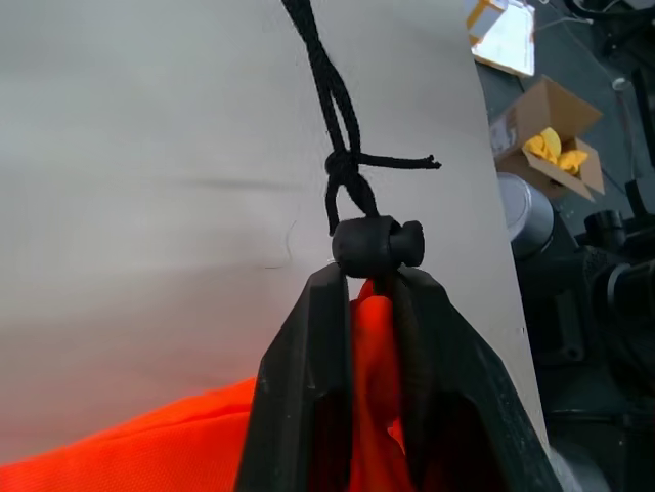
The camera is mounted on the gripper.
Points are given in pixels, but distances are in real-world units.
### how far between the spot at (x=176, y=129) and the spot at (x=235, y=70)
No need to be exact. Tell me briefly.
About 4 cm apart.

### depth from camera for the spot at (x=344, y=261)
No need to be exact. Answer in a sentence.
It's roughly 9 cm from the lens.

### Could you estimate how far the spot at (x=235, y=70) is from the camera? No need to be exact. Tell me briefly.
Approximately 16 cm.

### Can you tell how far the spot at (x=380, y=437) is from the camera? No need to be exact. Tell me briefly.
Depth: 7 cm.

